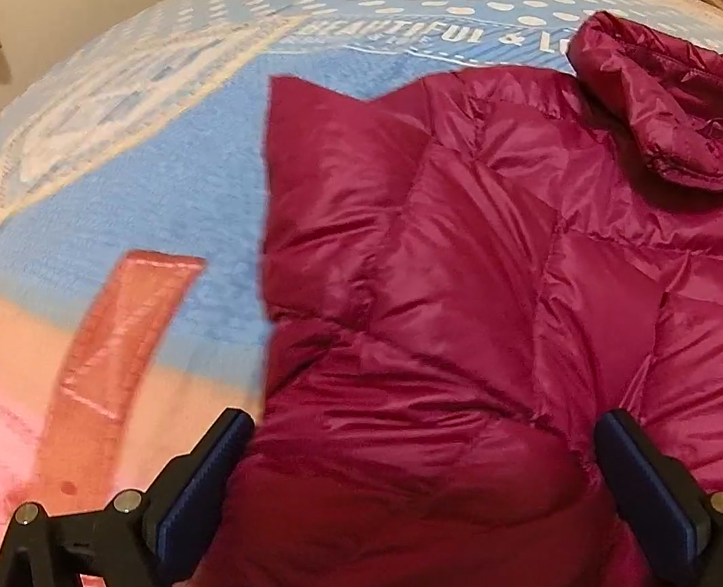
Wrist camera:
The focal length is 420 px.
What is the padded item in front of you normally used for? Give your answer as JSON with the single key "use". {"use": "wearing to keep the body warm in cold weather"}
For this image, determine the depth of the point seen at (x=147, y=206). ~18.6 cm
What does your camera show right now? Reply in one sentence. A shiny, dark red quilted puffer garment lies on a colourful printed fabric surface, with the two fingers of my gripper at the bottom of the view.
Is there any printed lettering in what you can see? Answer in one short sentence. Yes, there is white lettering on the fabric near the top.
